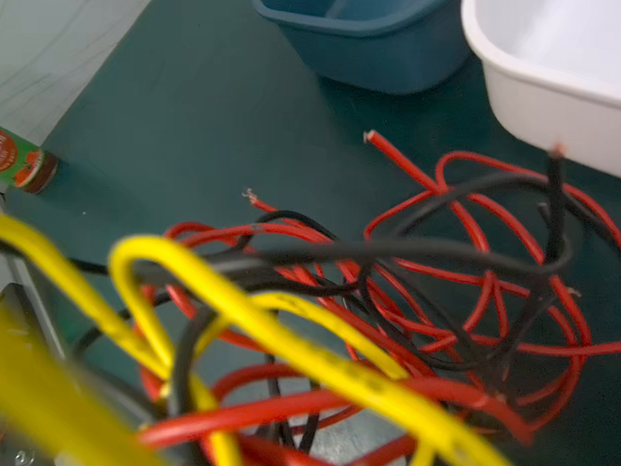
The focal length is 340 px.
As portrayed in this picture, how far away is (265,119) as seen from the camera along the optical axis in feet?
0.972

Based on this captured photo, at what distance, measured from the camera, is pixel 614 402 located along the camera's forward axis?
12.2cm

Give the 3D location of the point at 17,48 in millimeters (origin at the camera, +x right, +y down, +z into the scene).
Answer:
(-380, -225, 489)

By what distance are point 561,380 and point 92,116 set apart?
0.552 metres

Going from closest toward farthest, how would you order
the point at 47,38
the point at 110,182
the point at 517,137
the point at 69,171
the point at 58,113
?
the point at 517,137
the point at 110,182
the point at 69,171
the point at 47,38
the point at 58,113

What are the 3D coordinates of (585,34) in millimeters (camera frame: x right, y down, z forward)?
(159, -107, 182)

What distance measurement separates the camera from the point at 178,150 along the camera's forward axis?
0.343 meters

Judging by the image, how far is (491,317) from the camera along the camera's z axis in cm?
15.5

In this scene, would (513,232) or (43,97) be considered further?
(43,97)

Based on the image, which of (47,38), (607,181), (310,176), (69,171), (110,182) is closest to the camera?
(607,181)

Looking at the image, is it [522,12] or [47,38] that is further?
[47,38]

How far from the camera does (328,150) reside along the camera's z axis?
248 mm

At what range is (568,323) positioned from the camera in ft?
0.452

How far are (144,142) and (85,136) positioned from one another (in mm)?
132

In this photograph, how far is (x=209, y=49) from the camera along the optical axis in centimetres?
38.8

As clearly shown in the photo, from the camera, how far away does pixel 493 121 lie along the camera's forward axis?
19.2 cm

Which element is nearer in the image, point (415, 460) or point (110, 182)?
point (415, 460)

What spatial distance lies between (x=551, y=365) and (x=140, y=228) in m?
0.324

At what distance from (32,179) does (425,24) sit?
1.552 ft

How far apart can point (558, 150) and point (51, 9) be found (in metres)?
0.622

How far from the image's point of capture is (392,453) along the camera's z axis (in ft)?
0.250

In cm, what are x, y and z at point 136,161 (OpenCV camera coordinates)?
(-17.8, -6.9, 37.3)
